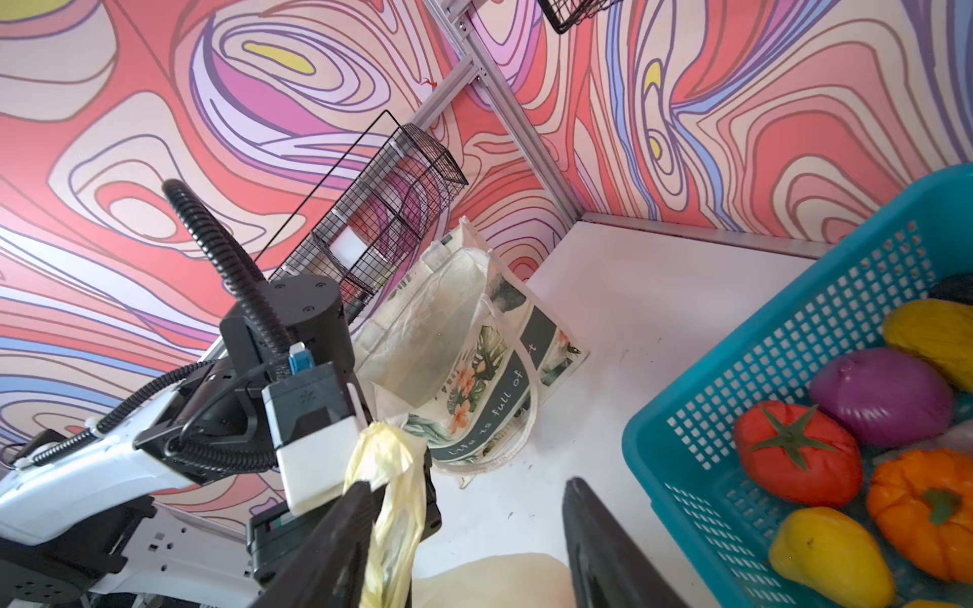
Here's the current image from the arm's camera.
(1) Would the gripper have to move left or right to meet the teal basket at [763, 358]?
Solution: Right
(2) If the hand keeps moving straight where it points, how far until the fingertips are level with the tomato at [795, 453]?
Solution: 12.2 centimeters
(3) How far must the end effector move forward until its tips are level with the teal basket at [763, 358]?
Solution: 18.8 centimeters
(4) Camera view: the tomato at [795, 453] left or right of the gripper?
Solution: Right
